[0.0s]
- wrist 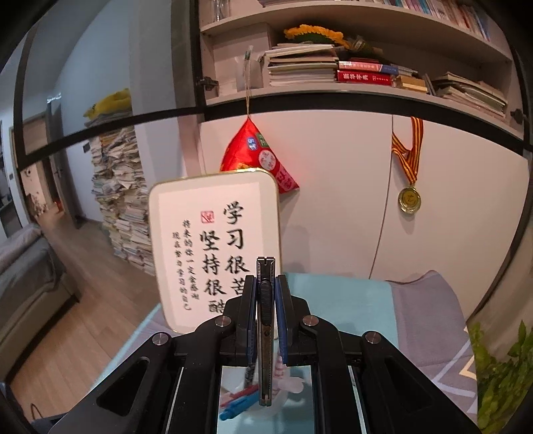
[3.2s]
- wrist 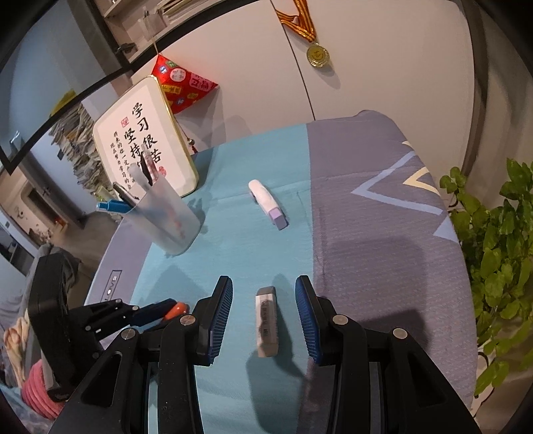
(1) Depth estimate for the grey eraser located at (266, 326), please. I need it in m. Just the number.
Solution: 0.154
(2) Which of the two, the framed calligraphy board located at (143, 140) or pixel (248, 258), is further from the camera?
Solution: framed calligraphy board located at (143, 140)
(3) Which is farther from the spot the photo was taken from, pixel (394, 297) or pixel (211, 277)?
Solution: pixel (211, 277)
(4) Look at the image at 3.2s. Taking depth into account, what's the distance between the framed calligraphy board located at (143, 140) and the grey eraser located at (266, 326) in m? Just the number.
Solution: 0.349
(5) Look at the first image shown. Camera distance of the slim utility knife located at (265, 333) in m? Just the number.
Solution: 0.111
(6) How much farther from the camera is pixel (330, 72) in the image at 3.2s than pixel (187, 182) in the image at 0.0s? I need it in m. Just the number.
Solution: 0.128
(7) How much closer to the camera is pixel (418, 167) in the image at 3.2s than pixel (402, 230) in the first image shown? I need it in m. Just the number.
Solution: 0.260
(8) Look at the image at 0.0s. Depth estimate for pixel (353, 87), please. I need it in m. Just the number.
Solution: 0.355
